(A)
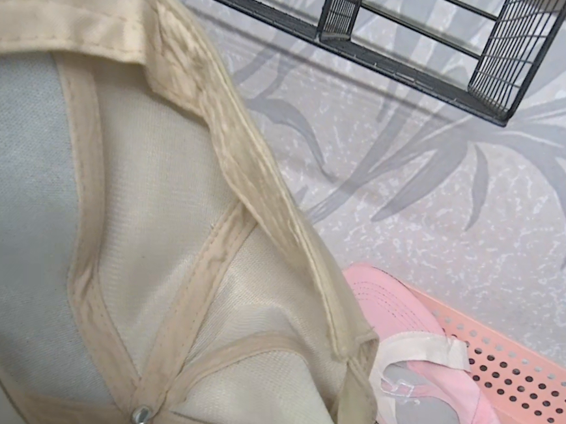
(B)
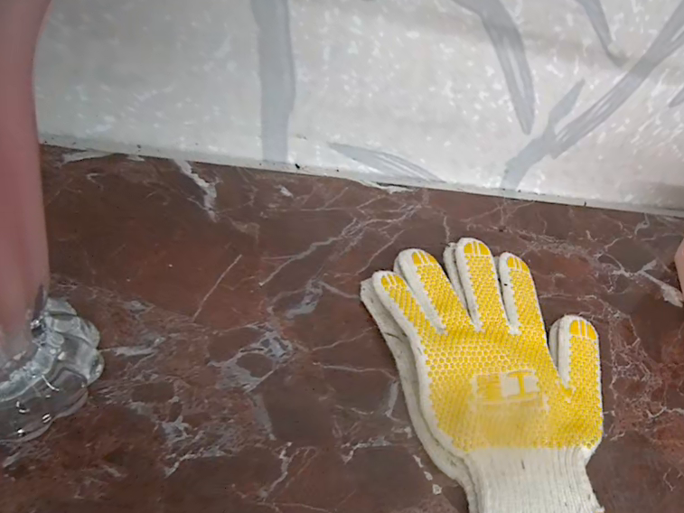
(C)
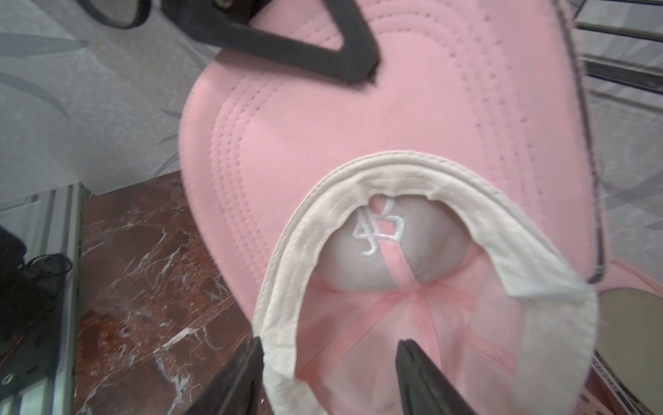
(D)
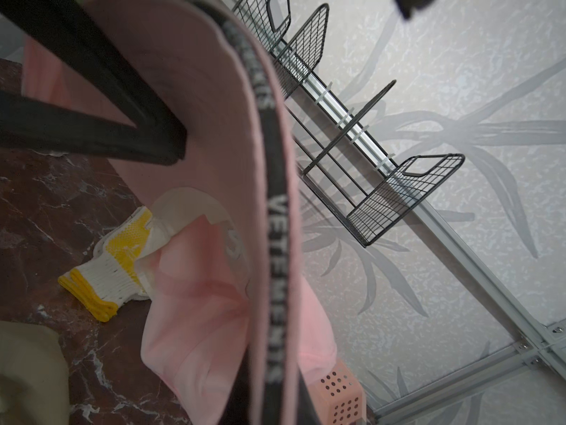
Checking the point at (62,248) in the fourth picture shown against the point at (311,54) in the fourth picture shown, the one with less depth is the point at (62,248) in the fourth picture shown.
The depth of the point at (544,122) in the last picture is 453 millimetres.
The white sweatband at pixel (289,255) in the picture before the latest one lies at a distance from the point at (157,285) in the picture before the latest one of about 372 millimetres.
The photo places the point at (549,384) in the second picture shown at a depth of 385 millimetres.
